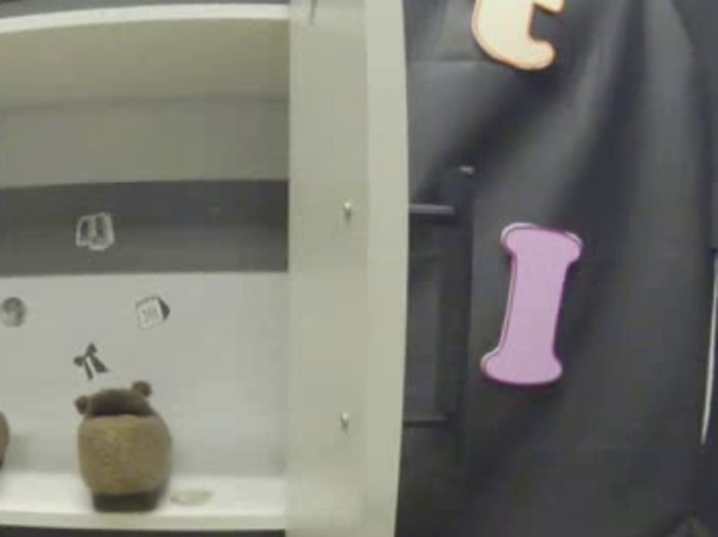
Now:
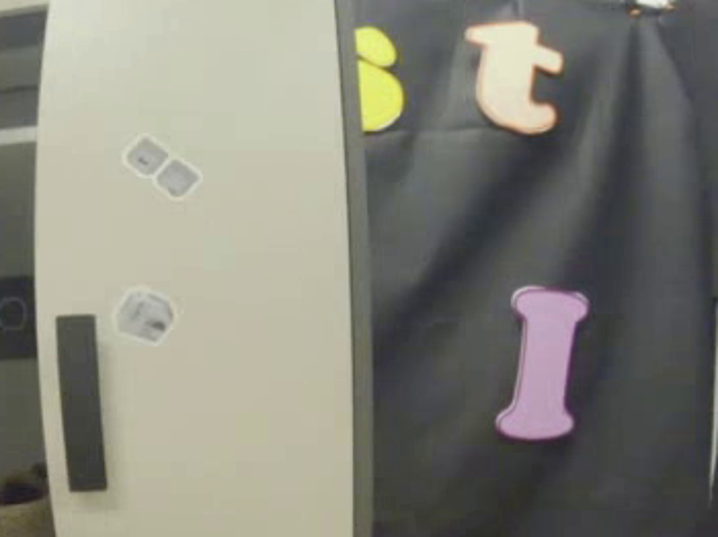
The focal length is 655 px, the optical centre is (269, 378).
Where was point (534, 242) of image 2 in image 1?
[527, 180]
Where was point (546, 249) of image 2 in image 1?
[540, 187]
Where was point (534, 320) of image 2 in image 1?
[524, 259]
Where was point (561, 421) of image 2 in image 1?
[549, 367]
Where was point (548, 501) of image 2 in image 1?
[533, 451]
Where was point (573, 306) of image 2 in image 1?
[566, 247]
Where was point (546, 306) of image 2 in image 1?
[537, 245]
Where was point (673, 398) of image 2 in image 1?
[667, 352]
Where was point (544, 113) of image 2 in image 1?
[542, 51]
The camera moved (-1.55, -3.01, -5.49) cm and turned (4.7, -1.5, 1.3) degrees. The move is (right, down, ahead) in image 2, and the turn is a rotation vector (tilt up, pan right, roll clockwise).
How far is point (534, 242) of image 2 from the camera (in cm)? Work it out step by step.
Same point in image 1: (527, 180)
Lens distortion: too large to triangulate
Estimated depth ≈ 106.5 cm
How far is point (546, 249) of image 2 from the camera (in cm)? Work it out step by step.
Same point in image 1: (540, 187)
Lens distortion: too large to triangulate
Estimated depth ≈ 105.9 cm
